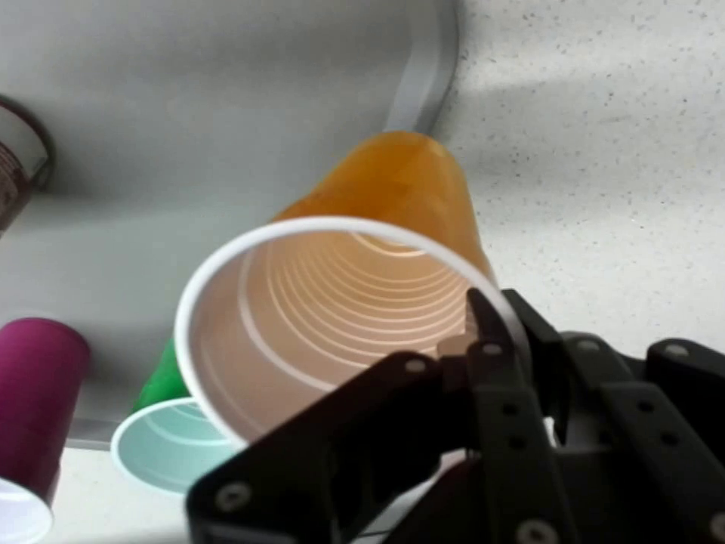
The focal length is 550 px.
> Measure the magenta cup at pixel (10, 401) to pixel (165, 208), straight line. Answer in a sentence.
I get 13.7 cm.
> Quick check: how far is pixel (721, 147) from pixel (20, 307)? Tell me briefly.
Somewhere around 45.4 cm.
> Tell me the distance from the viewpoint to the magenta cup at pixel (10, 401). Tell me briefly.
Close to 32.4 cm.
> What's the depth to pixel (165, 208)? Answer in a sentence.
That's 33.1 cm.
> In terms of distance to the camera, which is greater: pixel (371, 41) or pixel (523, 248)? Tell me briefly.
pixel (523, 248)
